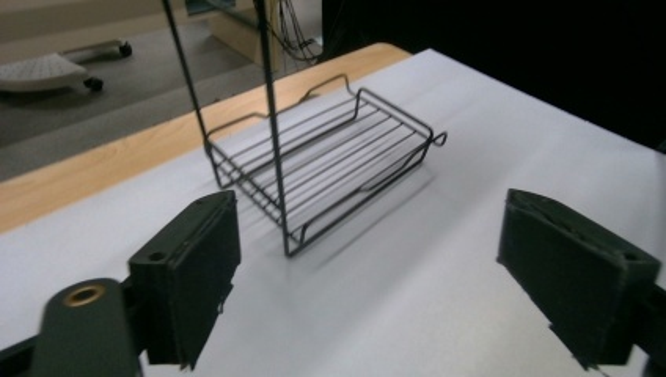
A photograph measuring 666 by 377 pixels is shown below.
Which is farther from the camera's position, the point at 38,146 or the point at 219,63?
the point at 219,63

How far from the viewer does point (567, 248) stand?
0.236ft

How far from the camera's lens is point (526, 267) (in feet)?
0.278

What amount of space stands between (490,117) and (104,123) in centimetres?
145.4

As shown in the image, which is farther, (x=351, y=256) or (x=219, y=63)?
(x=219, y=63)

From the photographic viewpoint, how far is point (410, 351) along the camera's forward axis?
0.804 feet

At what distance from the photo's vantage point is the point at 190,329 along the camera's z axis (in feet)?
0.228

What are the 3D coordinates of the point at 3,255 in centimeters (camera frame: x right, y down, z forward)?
(-26.6, 5.4, 27.4)

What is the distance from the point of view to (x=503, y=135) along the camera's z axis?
1.442 ft

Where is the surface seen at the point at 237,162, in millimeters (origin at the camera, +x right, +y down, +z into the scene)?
(-103, -28, 368)

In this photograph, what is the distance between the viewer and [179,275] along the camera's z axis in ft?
0.212

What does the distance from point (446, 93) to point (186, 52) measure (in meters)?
1.711

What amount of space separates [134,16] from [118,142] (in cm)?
104.0

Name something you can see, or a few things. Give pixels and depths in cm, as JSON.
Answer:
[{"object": "rack", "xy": [330, 168], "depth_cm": 37.3}]

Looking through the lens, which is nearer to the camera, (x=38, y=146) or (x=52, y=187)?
(x=52, y=187)

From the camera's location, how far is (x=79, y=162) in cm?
37.8

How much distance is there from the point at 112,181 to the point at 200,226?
352 mm

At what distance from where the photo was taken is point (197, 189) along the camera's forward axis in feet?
1.107
